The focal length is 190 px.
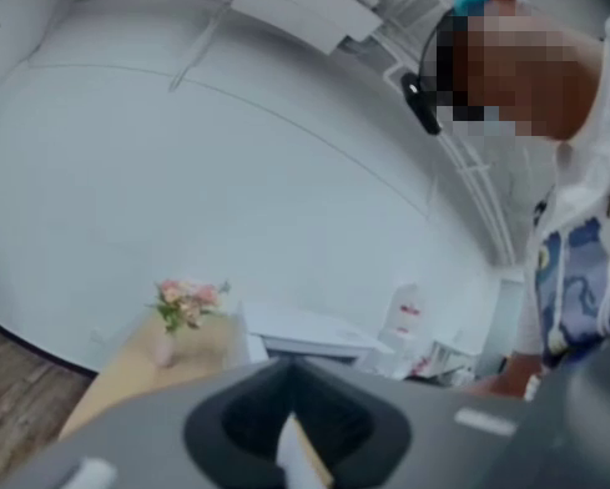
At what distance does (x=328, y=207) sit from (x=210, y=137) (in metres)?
0.923

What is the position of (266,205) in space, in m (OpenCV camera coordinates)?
(-0.242, -0.253, 1.174)

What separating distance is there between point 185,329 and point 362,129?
1.967 meters

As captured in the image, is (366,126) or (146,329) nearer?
(146,329)

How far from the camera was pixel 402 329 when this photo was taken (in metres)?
1.549

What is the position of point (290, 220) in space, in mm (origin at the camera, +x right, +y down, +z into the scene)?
(-98, -163, 1246)

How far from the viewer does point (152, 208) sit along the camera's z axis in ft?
2.853

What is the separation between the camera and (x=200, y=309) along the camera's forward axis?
0.407 metres

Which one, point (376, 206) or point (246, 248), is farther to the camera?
point (376, 206)

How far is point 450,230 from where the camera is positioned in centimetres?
229.0

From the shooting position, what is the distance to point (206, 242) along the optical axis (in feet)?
3.300

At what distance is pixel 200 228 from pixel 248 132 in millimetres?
698

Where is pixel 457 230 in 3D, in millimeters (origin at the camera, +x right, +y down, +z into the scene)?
(2219, -259, 2387)

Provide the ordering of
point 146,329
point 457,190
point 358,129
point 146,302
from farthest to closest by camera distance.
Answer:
1. point 457,190
2. point 358,129
3. point 146,302
4. point 146,329

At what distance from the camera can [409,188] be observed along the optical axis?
6.062ft

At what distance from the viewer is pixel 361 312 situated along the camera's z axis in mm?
1536

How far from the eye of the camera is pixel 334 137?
142.5 centimetres

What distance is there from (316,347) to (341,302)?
109.7cm

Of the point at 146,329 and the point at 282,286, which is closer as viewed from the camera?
the point at 146,329

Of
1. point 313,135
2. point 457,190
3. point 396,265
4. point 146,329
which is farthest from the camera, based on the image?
point 457,190

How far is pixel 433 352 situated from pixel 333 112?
3.137m

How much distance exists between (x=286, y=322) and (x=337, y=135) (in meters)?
1.495

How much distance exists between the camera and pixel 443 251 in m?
2.188
